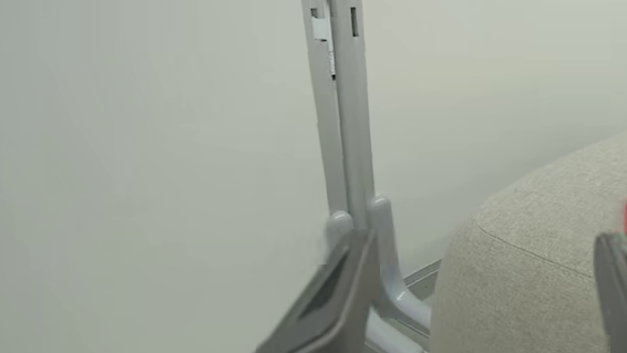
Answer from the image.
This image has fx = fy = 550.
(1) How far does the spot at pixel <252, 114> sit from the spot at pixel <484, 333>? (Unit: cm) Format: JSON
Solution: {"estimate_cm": 34.6}
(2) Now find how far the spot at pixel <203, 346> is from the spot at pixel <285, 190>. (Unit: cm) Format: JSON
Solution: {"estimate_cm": 20.5}
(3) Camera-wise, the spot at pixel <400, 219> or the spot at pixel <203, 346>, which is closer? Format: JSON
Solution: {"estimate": "spot at pixel <203, 346>"}
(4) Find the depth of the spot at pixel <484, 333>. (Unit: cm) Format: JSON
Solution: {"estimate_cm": 45.1}
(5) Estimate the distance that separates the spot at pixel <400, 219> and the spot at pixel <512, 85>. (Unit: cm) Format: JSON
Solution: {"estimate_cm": 29.6}
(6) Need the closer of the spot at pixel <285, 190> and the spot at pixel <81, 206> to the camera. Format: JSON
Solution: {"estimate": "spot at pixel <81, 206>"}
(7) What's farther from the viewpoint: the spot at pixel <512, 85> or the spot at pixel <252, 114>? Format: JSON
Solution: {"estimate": "spot at pixel <512, 85>"}
